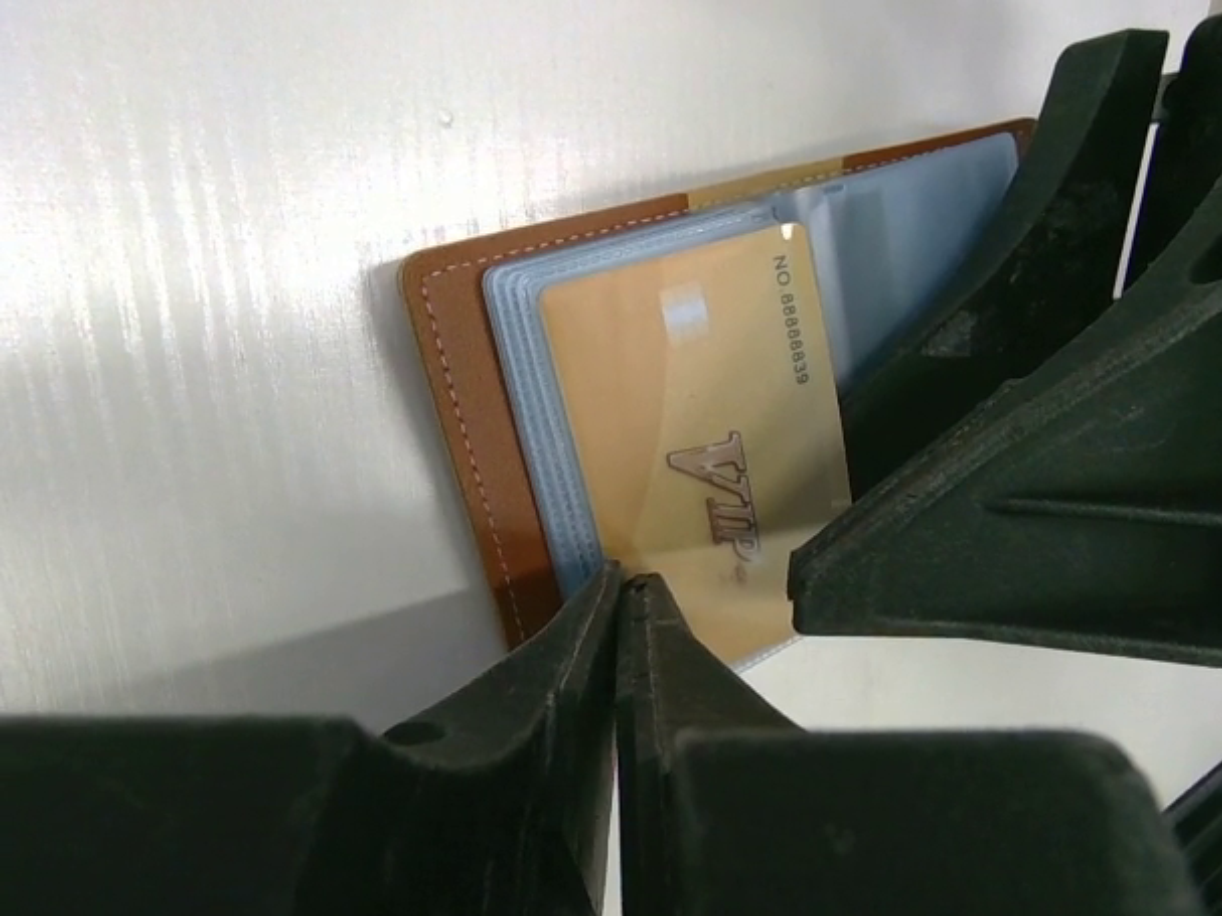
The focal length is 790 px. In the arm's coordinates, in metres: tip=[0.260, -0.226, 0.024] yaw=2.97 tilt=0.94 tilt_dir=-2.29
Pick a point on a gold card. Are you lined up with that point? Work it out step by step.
Gold card: pixel (691, 353)
Spot straight below the gripper: (615, 592)
Gap right in the image ≈ 0.014 m
Gap up in the image ≈ 0.045 m
Image right, in the arm's axes = (cos(yaw), sin(yaw)) = (cos(2.97), sin(2.97)) = (-0.985, 0.171)
Image up, in the arm's axes = (-sin(yaw), cos(yaw)) = (-0.171, -0.985)
Move = gap right × image right + gap up × image up = 0.014 × (-0.985, 0.171) + 0.045 × (-0.171, -0.985) = (-0.021, -0.042) m
Target = tip + move = (0.260, -0.226) + (-0.021, -0.042) = (0.239, -0.268) m
Length of the move = √((-0.021)² + (-0.042)²) = 0.047 m
Lined up (within 0.02 m)? 0.047 ≥ 0.02, so no
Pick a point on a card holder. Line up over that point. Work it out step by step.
Card holder: pixel (445, 296)
Spot straight below the gripper: (615, 592)
Gap right in the image ≈ -0.030 m
Gap up in the image ≈ 0.054 m
Image right, in the arm's axes = (cos(yaw), sin(yaw)) = (cos(2.97), sin(2.97)) = (-0.985, 0.171)
Image up, in the arm's axes = (-sin(yaw), cos(yaw)) = (-0.171, -0.985)
Move = gap right × image right + gap up × image up = -0.030 × (-0.985, 0.171) + 0.054 × (-0.171, -0.985) = (0.020, -0.058) m
Target = tip + move = (0.260, -0.226) + (0.020, -0.058) = (0.280, -0.284) m
Length of the move = √(0.020² + (-0.058)²) = 0.061 m
Lined up to begin with (within 0.02 m)? 0.061 ≥ 0.02, so no
